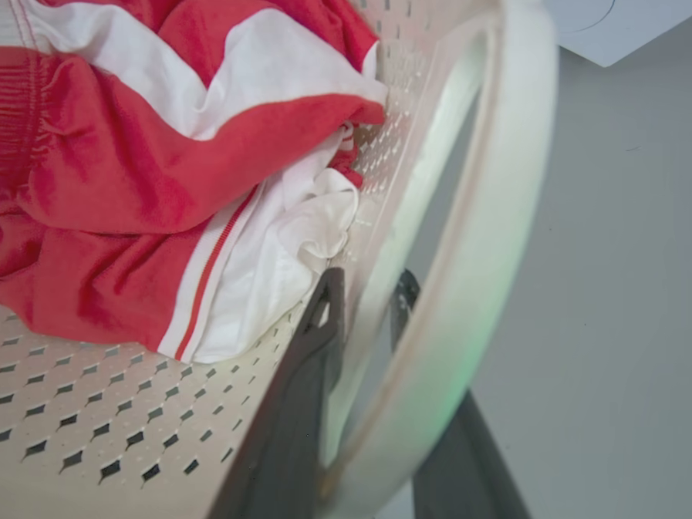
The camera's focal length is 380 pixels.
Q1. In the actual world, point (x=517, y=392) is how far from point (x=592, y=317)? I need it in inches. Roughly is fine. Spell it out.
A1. Five inches

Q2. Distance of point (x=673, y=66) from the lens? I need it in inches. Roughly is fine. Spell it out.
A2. Seventeen inches

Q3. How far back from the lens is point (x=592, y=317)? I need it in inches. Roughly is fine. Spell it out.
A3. Seventeen inches

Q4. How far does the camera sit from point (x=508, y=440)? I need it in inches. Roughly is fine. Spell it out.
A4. Seventeen inches

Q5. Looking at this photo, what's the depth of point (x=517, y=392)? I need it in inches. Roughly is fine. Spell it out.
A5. Seventeen inches

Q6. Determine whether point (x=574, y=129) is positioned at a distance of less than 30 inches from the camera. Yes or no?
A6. Yes

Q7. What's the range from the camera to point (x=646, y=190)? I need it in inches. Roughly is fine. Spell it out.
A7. Seventeen inches

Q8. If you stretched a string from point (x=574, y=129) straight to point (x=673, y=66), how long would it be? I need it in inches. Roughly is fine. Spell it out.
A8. Six inches

